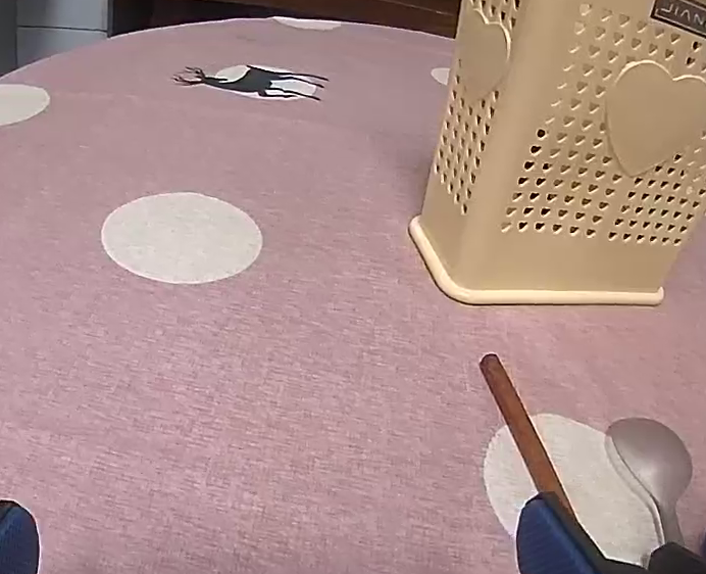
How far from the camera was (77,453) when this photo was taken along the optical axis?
0.552 feet

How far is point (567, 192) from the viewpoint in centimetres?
24.2

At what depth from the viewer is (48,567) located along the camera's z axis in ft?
0.46

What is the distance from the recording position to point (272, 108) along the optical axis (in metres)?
0.39

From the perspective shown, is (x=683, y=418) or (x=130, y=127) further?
(x=130, y=127)

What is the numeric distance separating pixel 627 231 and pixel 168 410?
20.7 cm

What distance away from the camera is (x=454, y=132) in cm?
25.8

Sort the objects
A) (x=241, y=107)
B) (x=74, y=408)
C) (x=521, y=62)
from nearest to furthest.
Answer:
(x=74, y=408)
(x=521, y=62)
(x=241, y=107)

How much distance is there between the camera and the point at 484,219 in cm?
24.4

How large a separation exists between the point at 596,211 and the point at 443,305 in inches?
3.06

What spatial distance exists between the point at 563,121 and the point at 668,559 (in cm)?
15.3

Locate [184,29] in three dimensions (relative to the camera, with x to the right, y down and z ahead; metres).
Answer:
(-0.144, -0.231, 0.508)

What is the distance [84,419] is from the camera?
180mm

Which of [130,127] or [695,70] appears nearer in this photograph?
[695,70]

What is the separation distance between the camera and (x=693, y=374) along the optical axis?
259mm

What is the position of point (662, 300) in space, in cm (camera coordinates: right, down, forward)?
(16.5, 0.5, 30.3)

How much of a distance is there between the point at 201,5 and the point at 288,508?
31.26 inches

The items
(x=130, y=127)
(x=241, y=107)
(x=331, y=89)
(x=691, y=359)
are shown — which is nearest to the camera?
(x=691, y=359)

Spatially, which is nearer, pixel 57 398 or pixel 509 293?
pixel 57 398

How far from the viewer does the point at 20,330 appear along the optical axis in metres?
0.20

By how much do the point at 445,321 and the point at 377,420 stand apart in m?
0.06

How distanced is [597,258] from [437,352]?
0.308ft

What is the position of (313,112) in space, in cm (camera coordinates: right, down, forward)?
(-2.4, -11.3, 39.6)
